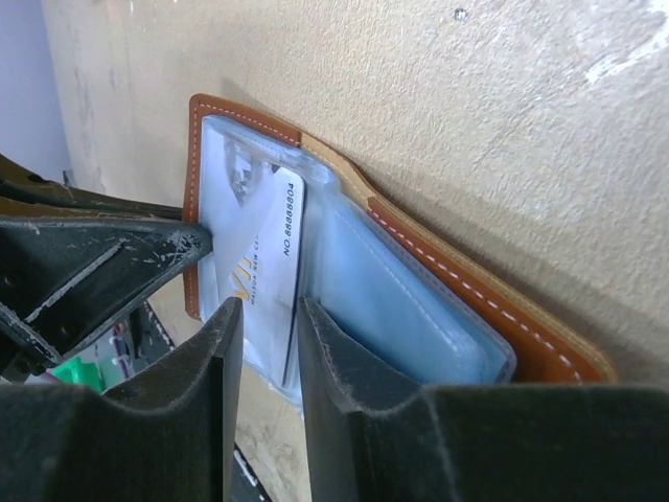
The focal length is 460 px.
The wallet, relative to the gripper: left side or right side?
right

How far are the tips of the gripper jaws from the card holder near [557, 358]?
0.09 m

